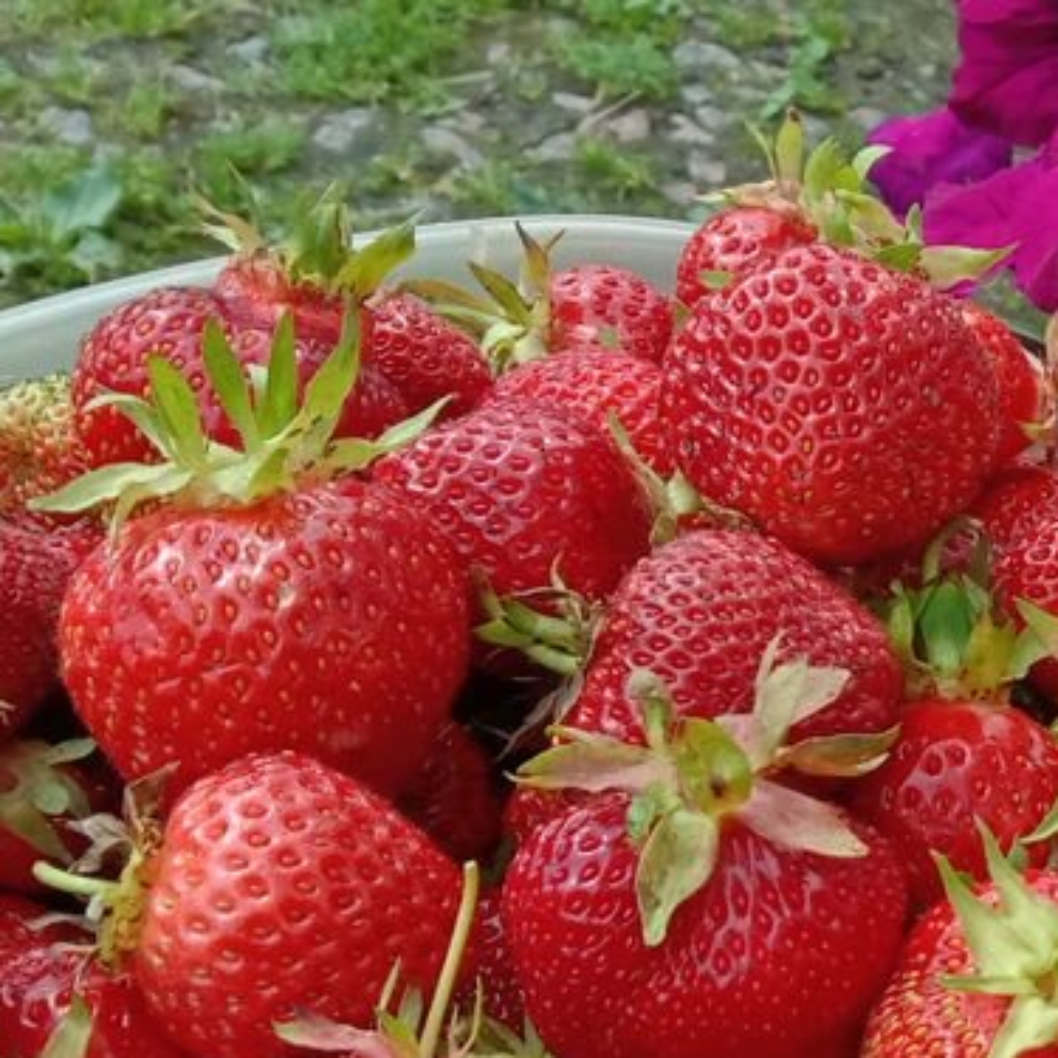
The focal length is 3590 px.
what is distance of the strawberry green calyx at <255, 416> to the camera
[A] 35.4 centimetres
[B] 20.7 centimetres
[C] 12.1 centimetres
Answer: A
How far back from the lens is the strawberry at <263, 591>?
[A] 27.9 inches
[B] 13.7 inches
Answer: B
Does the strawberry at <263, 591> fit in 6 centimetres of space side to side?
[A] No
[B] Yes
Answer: B
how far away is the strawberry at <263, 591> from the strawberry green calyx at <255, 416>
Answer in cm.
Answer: 1.9 centimetres
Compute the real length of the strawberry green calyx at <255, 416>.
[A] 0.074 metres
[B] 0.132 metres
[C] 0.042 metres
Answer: C
